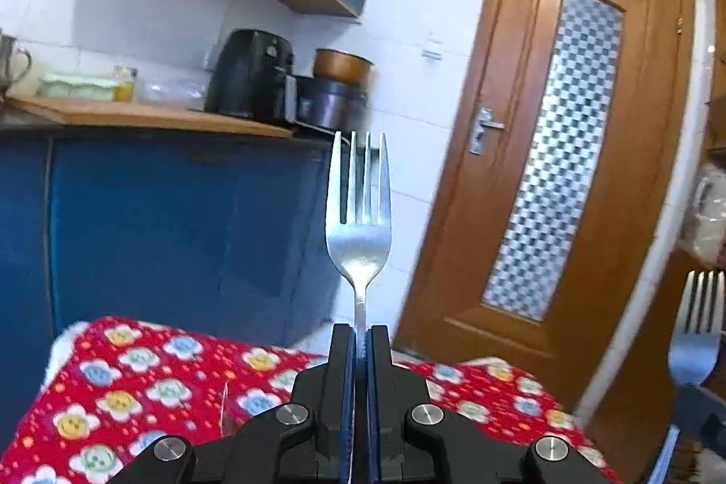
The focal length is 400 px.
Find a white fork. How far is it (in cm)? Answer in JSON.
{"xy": [359, 238], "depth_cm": 14.4}
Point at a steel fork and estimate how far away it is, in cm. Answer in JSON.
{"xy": [691, 354], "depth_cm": 11.8}
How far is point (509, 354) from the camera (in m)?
1.47
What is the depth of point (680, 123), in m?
1.09
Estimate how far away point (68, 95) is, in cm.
72.5
